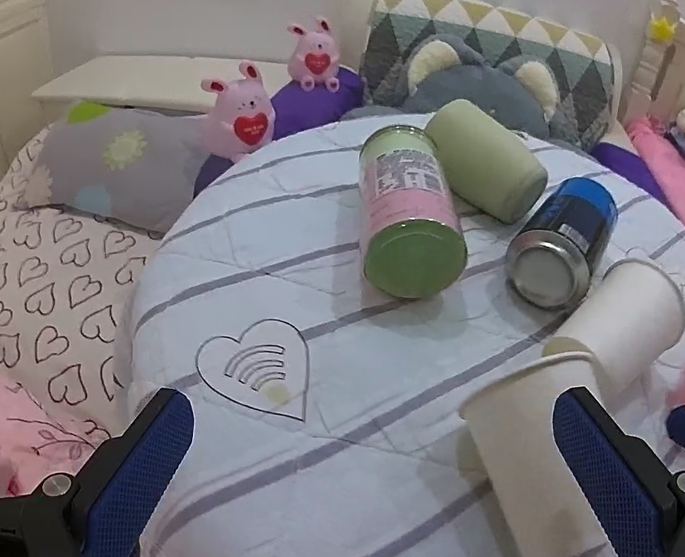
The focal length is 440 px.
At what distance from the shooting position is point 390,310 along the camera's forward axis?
27.7 cm

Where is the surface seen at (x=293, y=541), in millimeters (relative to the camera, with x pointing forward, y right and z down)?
(172, -24, 119)

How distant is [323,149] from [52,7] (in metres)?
1.78

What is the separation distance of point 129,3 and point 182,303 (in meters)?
1.56

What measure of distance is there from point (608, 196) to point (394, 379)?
236mm

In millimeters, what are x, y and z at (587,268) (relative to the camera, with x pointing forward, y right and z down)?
(255, 160, -5)

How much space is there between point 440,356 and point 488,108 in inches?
31.21

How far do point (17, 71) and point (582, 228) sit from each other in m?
1.97

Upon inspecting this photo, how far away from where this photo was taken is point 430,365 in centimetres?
24.9

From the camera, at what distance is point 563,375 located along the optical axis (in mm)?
173

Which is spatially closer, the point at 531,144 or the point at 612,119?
the point at 531,144

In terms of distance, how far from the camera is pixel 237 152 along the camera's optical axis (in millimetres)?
638

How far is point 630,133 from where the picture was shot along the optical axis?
1.01 metres

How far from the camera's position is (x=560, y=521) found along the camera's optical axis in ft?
0.48

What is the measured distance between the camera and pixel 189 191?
2.998 ft

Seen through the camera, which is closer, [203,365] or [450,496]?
[450,496]

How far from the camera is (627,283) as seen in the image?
0.23 m

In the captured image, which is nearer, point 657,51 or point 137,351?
point 137,351

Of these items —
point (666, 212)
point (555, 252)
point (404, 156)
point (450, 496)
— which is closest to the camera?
point (450, 496)

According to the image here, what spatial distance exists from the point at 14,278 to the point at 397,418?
0.98 m

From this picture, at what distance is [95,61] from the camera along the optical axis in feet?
4.41

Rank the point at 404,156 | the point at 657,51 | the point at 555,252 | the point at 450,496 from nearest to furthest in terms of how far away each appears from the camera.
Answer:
1. the point at 450,496
2. the point at 555,252
3. the point at 404,156
4. the point at 657,51

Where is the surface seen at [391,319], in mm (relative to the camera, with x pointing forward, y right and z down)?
(272, 31, 26)
